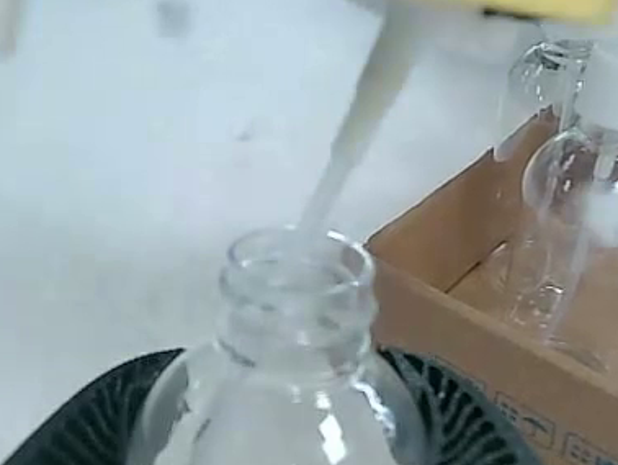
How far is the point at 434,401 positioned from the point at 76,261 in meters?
0.254

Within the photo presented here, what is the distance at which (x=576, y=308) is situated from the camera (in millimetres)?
211

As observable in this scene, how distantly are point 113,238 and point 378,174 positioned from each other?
13.3cm

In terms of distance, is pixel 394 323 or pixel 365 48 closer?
pixel 394 323

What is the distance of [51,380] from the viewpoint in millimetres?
276

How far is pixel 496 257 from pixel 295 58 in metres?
0.233

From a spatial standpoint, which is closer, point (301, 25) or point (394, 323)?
point (394, 323)

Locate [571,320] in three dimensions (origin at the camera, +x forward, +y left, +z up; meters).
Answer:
(0.215, -0.076, -0.025)

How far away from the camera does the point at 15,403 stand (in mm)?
267

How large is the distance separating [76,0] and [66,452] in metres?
0.559

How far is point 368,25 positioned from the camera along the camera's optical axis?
0.517 metres

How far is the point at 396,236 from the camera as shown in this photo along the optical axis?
246mm

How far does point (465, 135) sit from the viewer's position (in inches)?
15.52

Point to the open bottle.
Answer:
[278, 428]

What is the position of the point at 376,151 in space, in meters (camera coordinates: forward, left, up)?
(0.386, -0.035, 0.042)

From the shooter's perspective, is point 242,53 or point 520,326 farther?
point 242,53

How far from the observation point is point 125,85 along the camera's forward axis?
0.464 meters

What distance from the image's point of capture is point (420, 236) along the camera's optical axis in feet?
0.848
